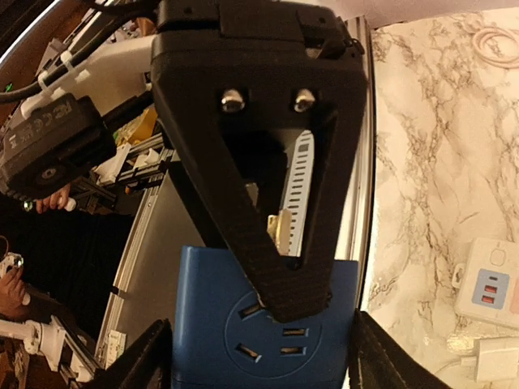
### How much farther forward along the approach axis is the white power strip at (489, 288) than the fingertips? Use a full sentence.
The along-axis distance from the fingertips to the white power strip at (489, 288) works out to 0.065 meters.

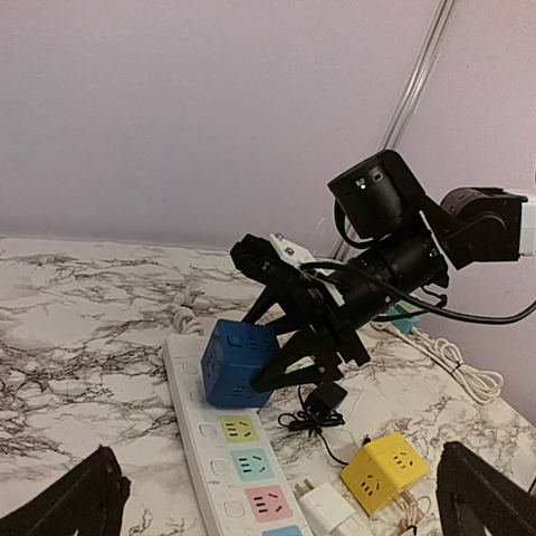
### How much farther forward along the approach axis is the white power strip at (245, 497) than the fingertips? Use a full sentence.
The along-axis distance from the fingertips to the white power strip at (245, 497) works out to 0.111 meters.

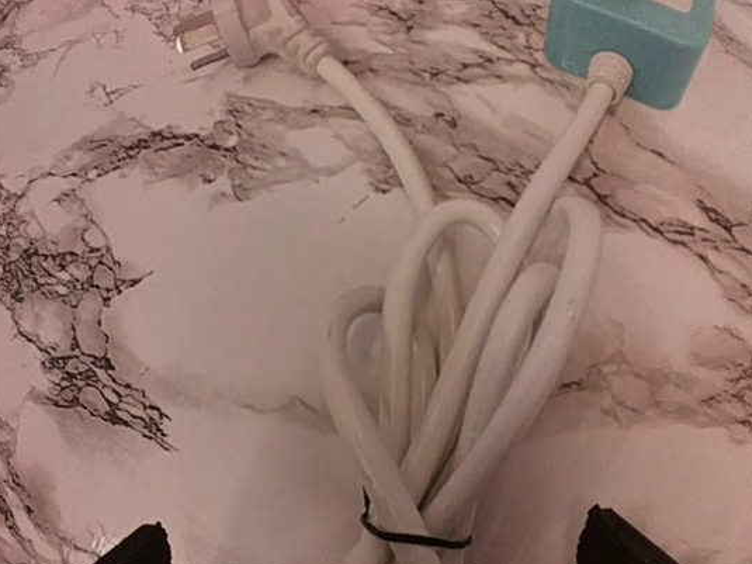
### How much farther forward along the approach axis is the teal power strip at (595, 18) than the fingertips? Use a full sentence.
The along-axis distance from the fingertips to the teal power strip at (595, 18) works out to 0.071 meters.

